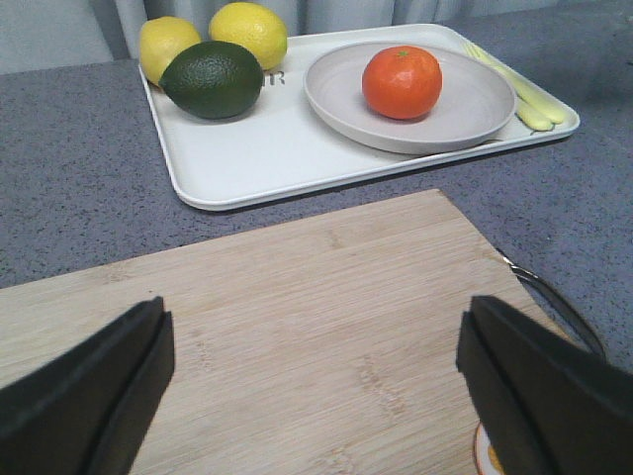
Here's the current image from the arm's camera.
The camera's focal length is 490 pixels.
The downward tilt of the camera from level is 44 degrees.
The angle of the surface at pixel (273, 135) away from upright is 90 degrees.
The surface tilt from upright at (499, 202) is 90 degrees.
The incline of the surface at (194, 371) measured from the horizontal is 1 degree.
